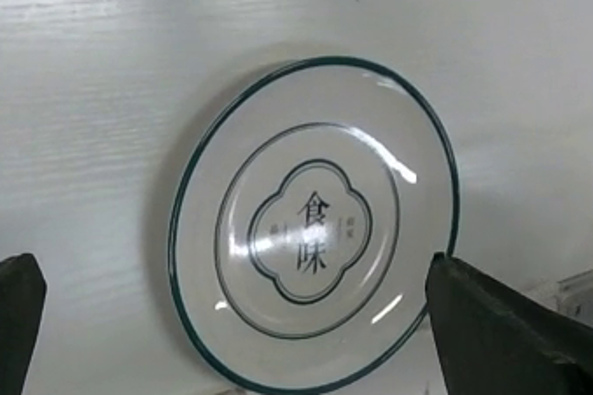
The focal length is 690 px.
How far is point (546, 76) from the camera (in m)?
0.441
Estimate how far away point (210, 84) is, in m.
0.325
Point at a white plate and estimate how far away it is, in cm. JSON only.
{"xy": [315, 208], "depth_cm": 36.5}
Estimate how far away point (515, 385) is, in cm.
9.8
